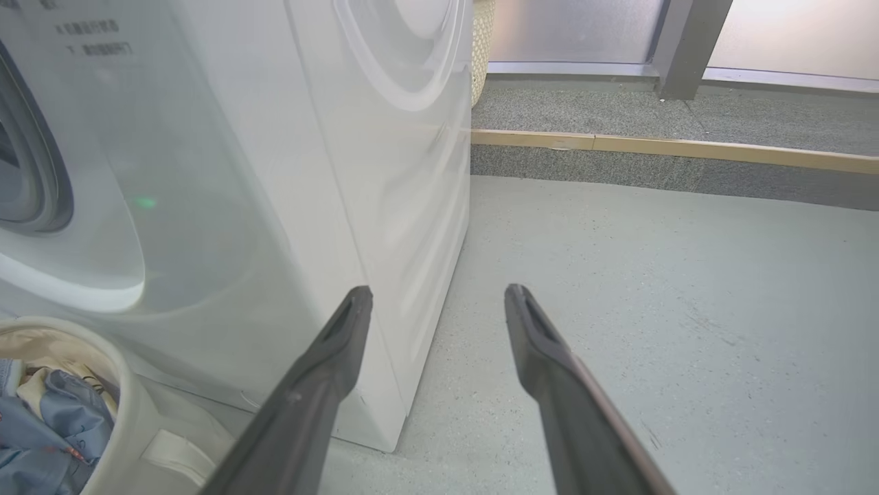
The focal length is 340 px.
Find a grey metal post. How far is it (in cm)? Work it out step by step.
Location: (682, 53)
Edges: (658, 38), (711, 52)
Apparent span = √((711 − 658)² + (52 − 38)²) = 55 px
Real span ≈ 12.8 cm
Distance from the camera = focal length × real span ÷ apparent span = 340 × 12.8 ÷ 55 = 79.1 cm
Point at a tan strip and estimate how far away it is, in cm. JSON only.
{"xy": [752, 153], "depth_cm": 65.7}
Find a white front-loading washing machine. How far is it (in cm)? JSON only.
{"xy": [236, 133], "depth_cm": 11.7}
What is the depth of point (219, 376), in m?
0.32
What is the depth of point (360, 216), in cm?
21.9
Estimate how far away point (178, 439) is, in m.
0.26
